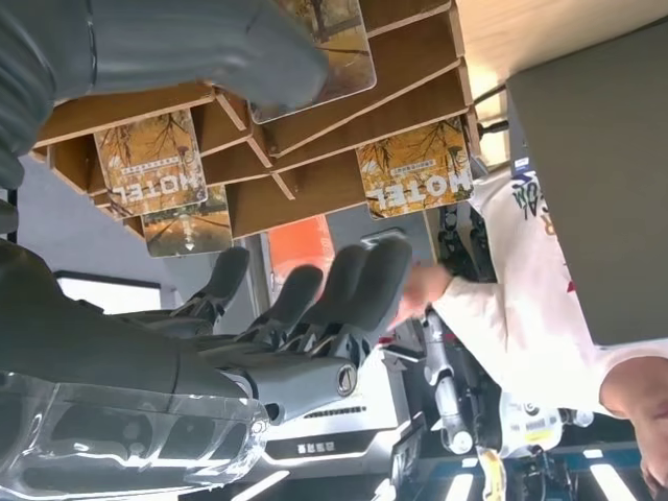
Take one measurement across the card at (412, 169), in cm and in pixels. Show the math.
True size ≈ 5.3 cm
Edges: (363, 181), (468, 157)
Size in the image = √((468 - 363)² + (181 - 157)²) = 108 px
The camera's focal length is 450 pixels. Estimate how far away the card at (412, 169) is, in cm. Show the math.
Distance = focal length × true size / size in the image = 450 × 5.3 / 108 = 22.1 cm
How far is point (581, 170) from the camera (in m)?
0.33
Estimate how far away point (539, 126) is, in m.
0.36
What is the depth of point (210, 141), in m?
0.22
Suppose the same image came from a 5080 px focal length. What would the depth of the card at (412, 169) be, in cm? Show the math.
Distance = focal length × true size / size in the image = 5080 × 5.3 / 108 = 249.3 cm
